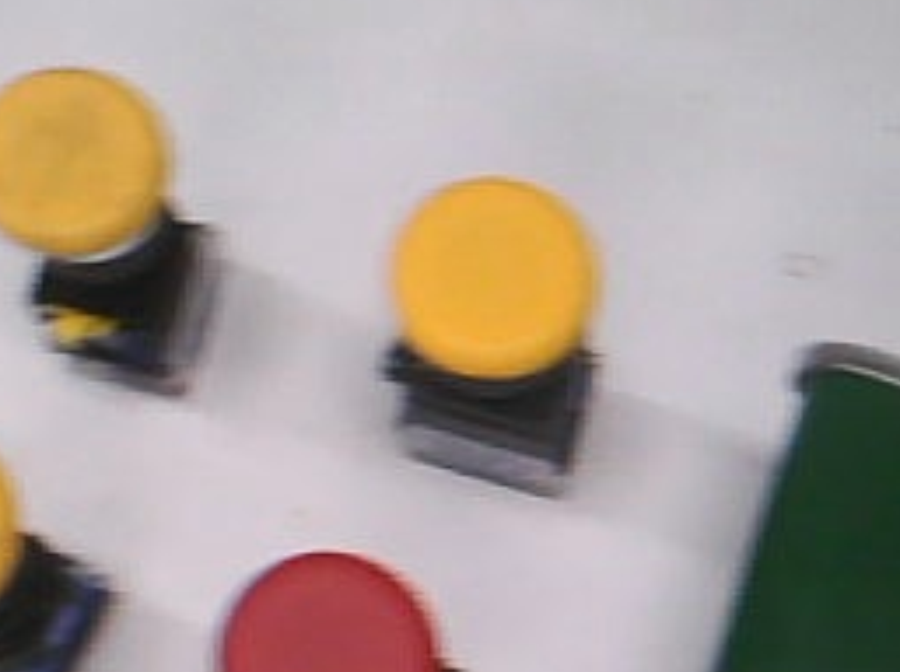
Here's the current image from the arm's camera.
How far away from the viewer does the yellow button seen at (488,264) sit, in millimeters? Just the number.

303

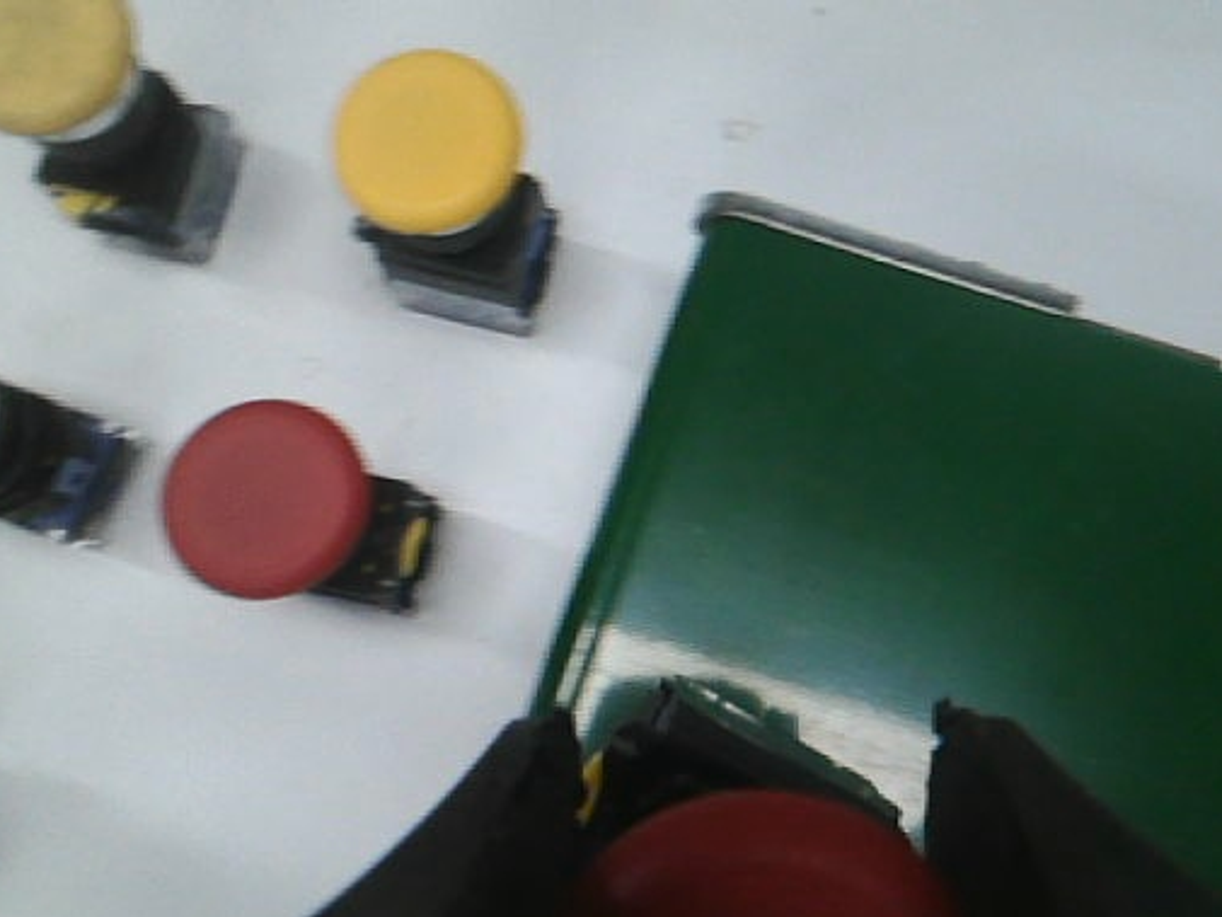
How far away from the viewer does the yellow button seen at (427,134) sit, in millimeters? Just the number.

239

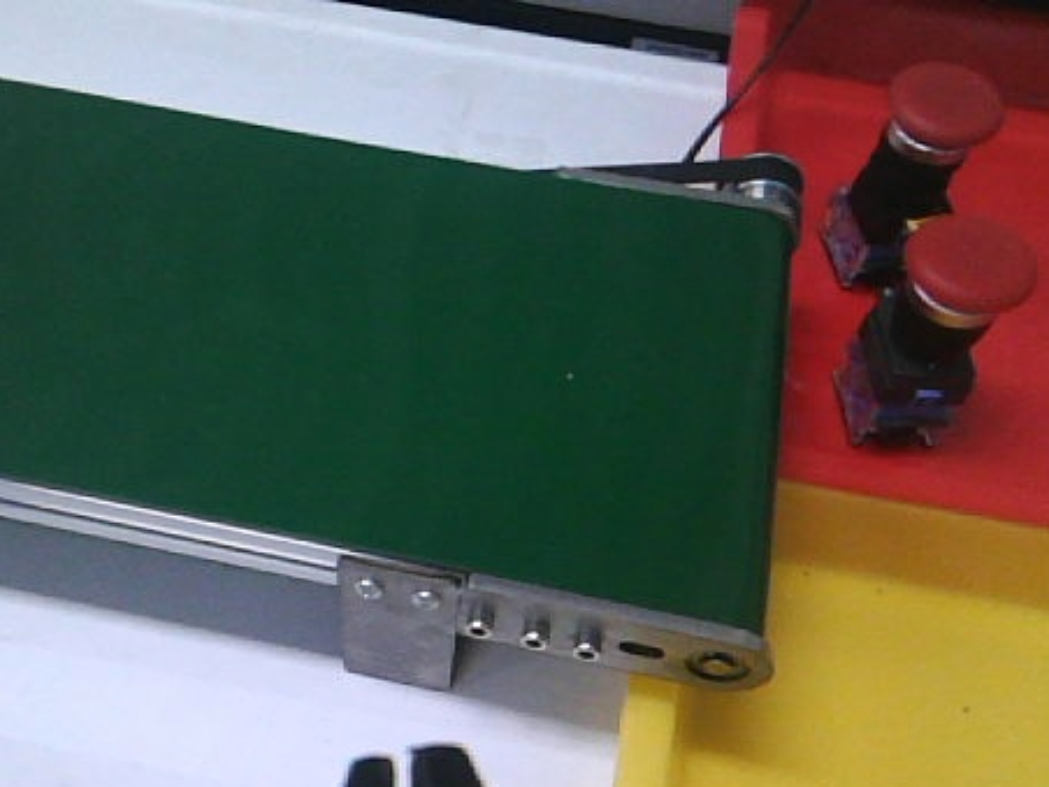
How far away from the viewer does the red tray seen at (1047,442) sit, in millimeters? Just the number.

403

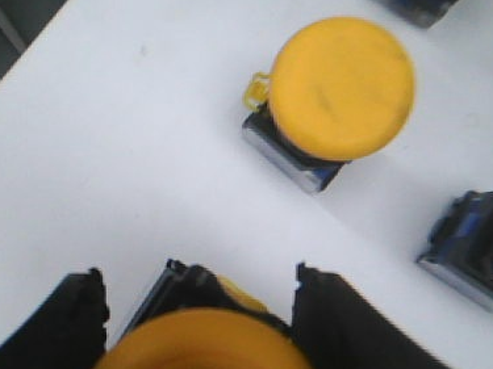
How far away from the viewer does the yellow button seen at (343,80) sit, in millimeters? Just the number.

169

